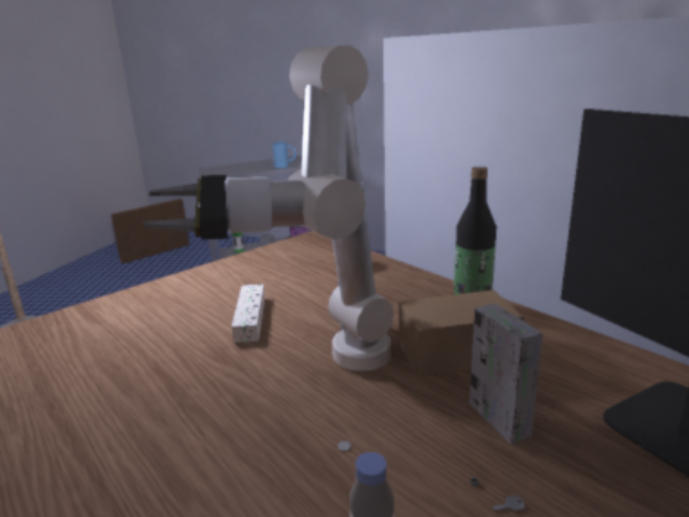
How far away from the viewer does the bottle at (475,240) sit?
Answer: Close to 0.99 m.
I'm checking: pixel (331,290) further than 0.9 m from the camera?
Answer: yes
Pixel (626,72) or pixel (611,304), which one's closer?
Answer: Pixel (611,304), by the look of it.
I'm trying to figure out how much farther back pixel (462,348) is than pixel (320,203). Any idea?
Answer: By about 0.24 m.
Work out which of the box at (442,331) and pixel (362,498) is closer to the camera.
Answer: Pretty sure it's pixel (362,498).
